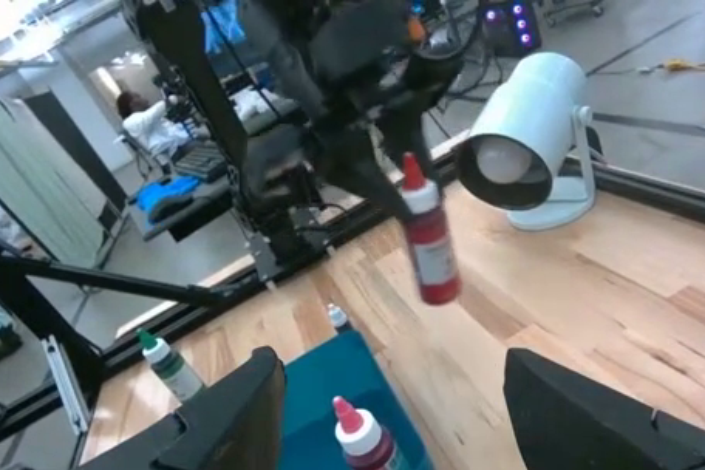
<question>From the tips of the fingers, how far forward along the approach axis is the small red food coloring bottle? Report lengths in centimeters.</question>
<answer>25.8 cm</answer>
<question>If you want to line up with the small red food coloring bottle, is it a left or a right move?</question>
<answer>right</answer>
